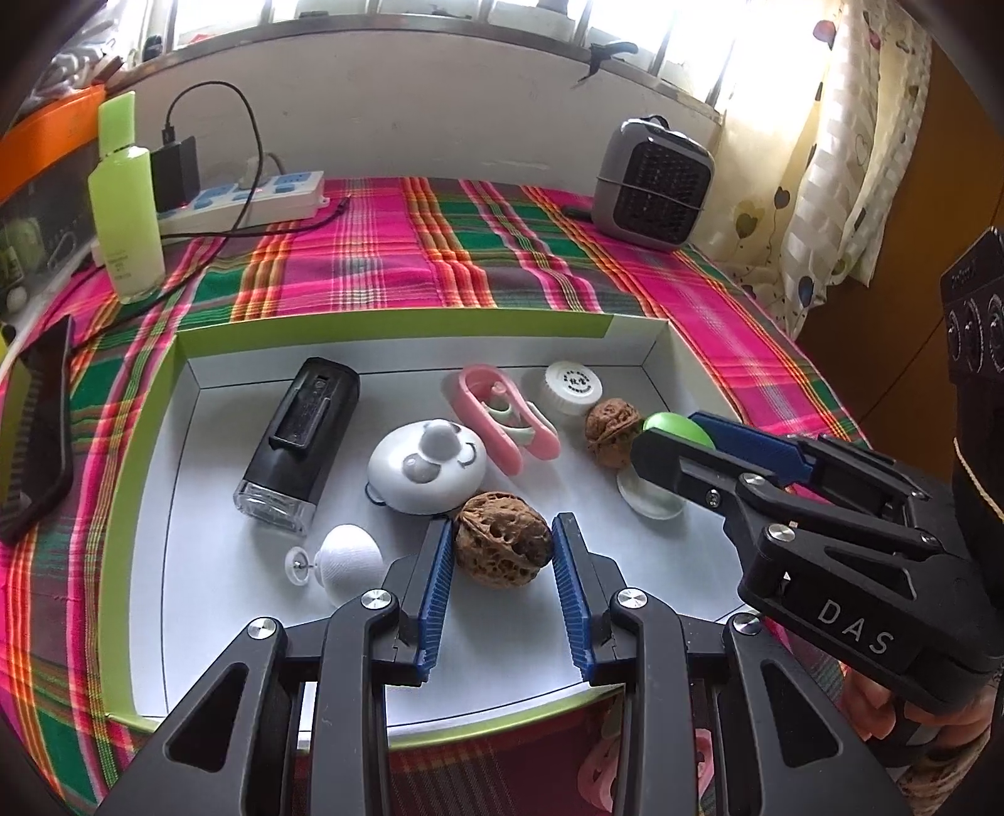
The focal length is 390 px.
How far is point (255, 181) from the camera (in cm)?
21.9
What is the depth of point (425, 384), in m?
0.169
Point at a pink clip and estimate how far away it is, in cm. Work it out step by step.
Location: (486, 386)
Edges: (462, 371), (534, 456)
Apparent size = sqrt((534 - 462)^2 + (456 - 371)^2) = 111 px
Physical size ≈ 4.5 cm
Depth = focal length * physical size / apparent size = 390 * 4.5 / 111 = 15.8 cm
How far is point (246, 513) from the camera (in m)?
0.107
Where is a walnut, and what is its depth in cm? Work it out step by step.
Location: (503, 542)
Edges: (462, 508), (537, 572)
Apparent size = sqrt((537 - 462)^2 + (572 - 508)^2) = 99 px
Physical size ≈ 2.9 cm
Depth = focal length * physical size / apparent size = 390 * 2.9 / 99 = 11.4 cm
